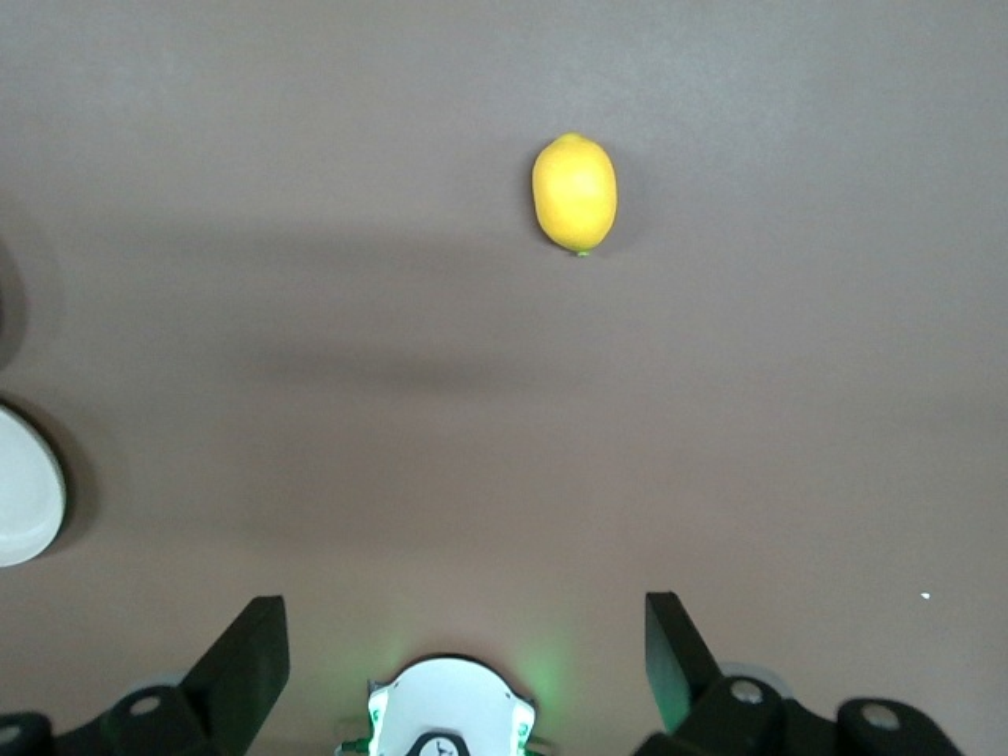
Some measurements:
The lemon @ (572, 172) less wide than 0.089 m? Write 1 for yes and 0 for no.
1
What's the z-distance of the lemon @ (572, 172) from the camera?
44.9 cm
